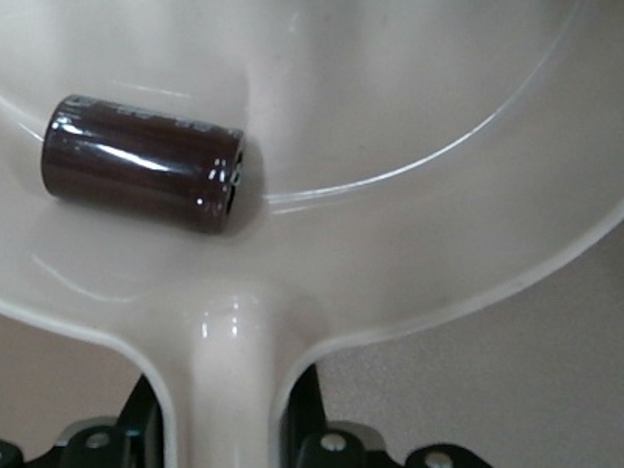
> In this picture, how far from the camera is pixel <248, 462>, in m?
About 0.137 m from the camera.
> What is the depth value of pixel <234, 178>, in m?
Roughly 0.178 m from the viewpoint.
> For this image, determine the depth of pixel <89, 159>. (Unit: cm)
About 16.4 cm from the camera.
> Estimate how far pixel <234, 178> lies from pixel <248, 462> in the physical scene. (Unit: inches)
About 3.1 in apart.
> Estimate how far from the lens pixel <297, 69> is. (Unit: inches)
Roughly 6.9 in.
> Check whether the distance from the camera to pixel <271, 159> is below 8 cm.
No
